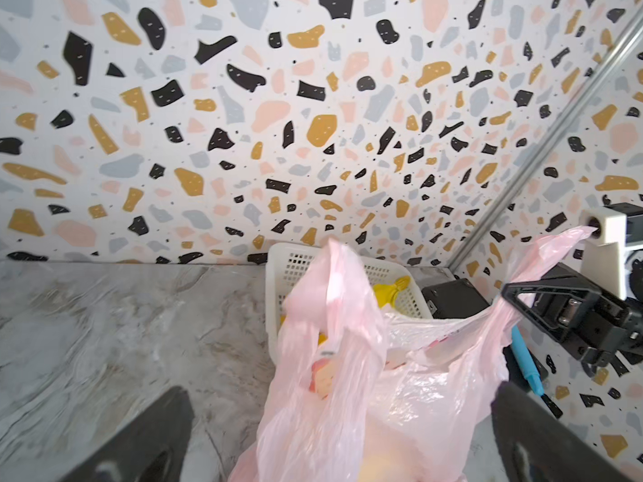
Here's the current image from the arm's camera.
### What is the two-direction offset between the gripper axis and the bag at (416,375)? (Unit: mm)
right by 75 mm, down by 172 mm

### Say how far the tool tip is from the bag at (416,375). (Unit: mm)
237 mm

